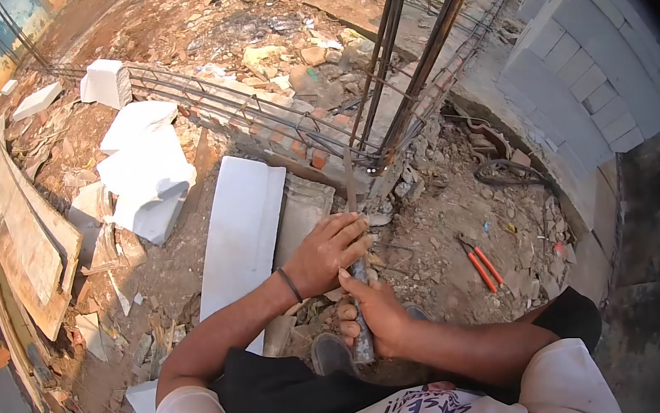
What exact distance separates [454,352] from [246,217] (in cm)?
61.0

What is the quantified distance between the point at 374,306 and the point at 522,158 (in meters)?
0.95

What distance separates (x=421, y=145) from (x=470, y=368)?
77.7 cm

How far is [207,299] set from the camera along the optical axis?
2.091 ft

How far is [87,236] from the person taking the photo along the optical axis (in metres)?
0.56

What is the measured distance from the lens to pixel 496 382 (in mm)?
241

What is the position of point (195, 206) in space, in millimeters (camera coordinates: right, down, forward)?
(-432, -6, 749)

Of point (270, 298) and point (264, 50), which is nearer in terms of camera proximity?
point (270, 298)

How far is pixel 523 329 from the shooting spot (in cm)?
24.4

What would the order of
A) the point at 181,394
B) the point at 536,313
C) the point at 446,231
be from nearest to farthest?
1. the point at 181,394
2. the point at 536,313
3. the point at 446,231

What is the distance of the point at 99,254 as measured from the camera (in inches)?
23.18

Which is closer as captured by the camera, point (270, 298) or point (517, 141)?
point (270, 298)

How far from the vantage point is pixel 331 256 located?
1.143 ft

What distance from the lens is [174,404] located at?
18.8cm

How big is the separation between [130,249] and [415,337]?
0.85 metres

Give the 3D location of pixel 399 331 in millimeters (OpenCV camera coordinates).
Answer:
(86, 148, 277)

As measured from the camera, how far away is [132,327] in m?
0.64

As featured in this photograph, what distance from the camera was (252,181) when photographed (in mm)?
720

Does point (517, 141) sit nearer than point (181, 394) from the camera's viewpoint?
No

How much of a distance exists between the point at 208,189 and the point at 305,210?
0.33m

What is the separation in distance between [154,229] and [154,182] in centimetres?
13.8

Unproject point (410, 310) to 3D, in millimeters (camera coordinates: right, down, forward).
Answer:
(216, 269, 617)

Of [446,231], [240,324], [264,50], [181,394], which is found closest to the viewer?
[181,394]
